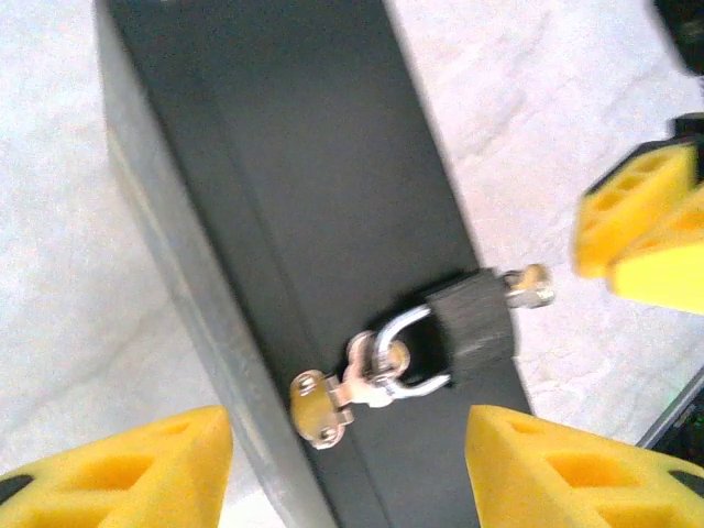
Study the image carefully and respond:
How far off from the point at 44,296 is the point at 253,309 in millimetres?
193

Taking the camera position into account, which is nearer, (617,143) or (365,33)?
(365,33)

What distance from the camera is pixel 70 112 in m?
0.250

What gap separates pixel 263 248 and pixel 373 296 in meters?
0.036

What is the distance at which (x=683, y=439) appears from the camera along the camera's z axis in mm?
495

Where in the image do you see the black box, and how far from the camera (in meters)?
[308, 165], 0.123 meters

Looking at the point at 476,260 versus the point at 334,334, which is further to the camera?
the point at 476,260

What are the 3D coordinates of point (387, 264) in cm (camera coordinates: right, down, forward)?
(1.3, 0.0, 13.3)

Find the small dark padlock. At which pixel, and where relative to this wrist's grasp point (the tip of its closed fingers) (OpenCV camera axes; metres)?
[471,321], offset (0.038, -0.018, 0.041)

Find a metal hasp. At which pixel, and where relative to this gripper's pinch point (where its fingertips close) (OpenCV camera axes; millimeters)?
[319,402], offset (-8, 2, 26)

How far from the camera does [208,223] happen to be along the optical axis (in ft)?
0.367

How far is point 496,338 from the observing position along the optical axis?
0.138 metres

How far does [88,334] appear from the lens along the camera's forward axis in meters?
0.251

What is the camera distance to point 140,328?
26.3cm

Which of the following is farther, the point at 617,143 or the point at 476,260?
the point at 617,143

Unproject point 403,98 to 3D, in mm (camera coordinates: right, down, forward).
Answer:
(18, -54, 139)

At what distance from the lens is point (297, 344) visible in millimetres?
120

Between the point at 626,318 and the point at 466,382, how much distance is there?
42.0cm

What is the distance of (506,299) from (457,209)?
34mm

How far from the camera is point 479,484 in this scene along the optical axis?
0.086 m
